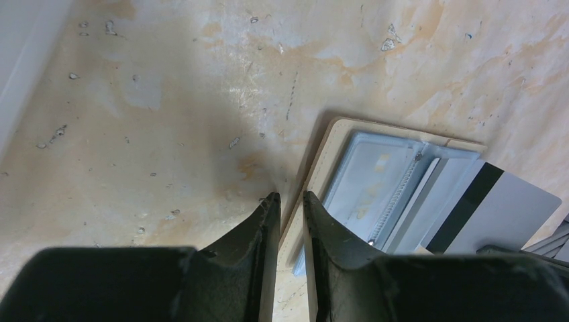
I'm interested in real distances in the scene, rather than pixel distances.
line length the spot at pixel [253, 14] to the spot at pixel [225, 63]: 2.0 cm
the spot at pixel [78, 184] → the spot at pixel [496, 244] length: 25.1 cm
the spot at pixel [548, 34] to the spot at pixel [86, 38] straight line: 26.1 cm
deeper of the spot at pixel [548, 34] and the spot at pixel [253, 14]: the spot at pixel [548, 34]
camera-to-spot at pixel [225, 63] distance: 10.9 cm
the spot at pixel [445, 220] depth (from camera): 22.5 cm
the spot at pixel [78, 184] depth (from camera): 10.6 cm
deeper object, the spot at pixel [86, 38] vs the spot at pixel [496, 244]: the spot at pixel [496, 244]
